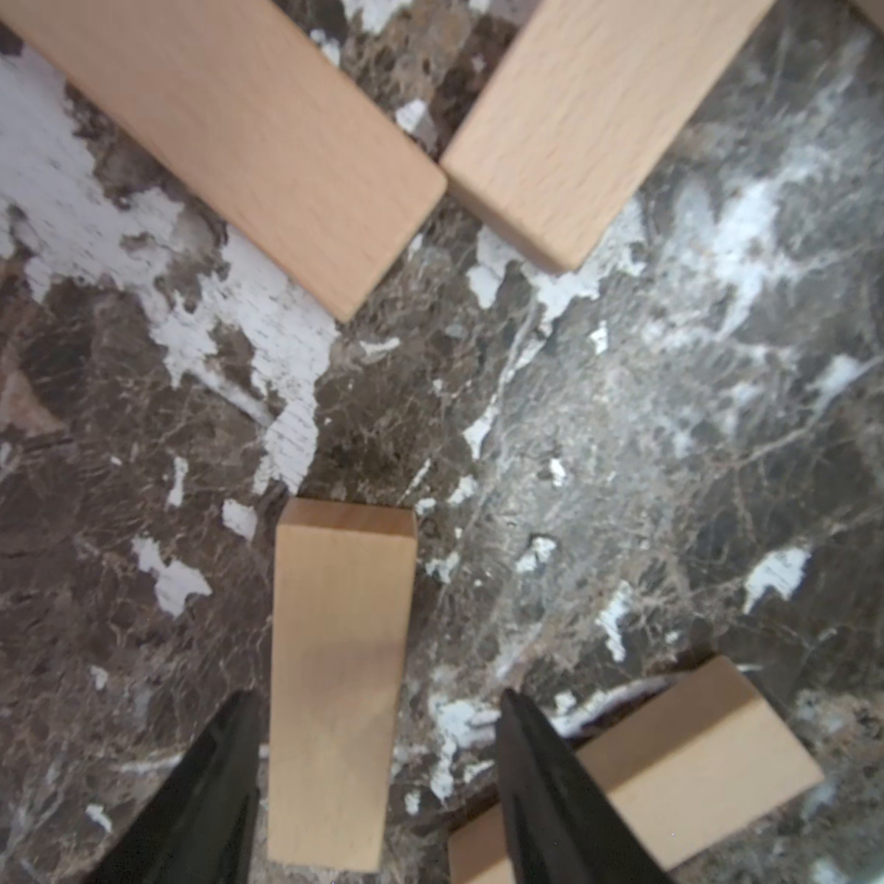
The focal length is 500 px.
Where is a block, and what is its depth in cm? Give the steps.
Position in the image: (343, 584)
Edge pixels: (272, 678), (398, 692)
Size in the image = sqrt((398 - 272)^2 + (692 - 678)^2) = 127 px
True size: about 2.8 cm
Depth = focal length * true size / size in the image = 500 * 2.8 / 127 = 11.0 cm
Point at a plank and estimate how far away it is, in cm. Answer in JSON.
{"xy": [211, 78], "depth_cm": 7.9}
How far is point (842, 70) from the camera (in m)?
0.086
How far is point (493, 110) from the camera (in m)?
0.078
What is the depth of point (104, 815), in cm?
14.3
